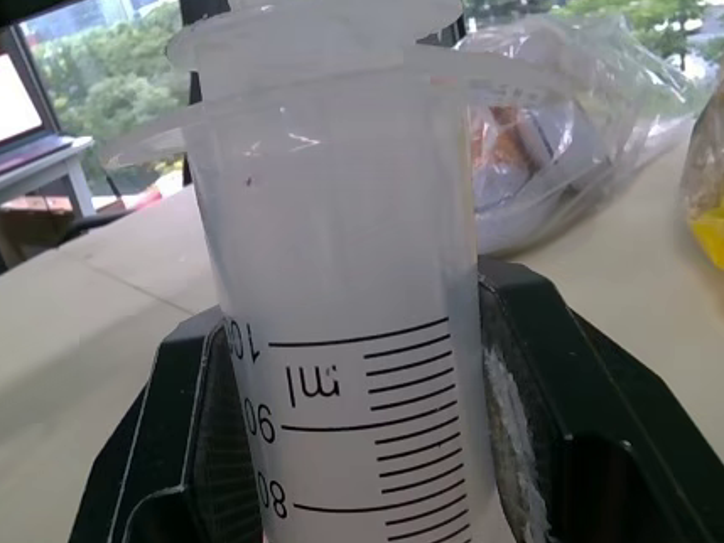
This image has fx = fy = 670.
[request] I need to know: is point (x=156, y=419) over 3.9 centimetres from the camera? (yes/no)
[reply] yes
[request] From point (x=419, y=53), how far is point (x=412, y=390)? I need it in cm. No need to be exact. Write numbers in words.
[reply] four centimetres
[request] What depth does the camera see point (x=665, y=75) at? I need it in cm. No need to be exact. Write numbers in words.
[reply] thirty-eight centimetres
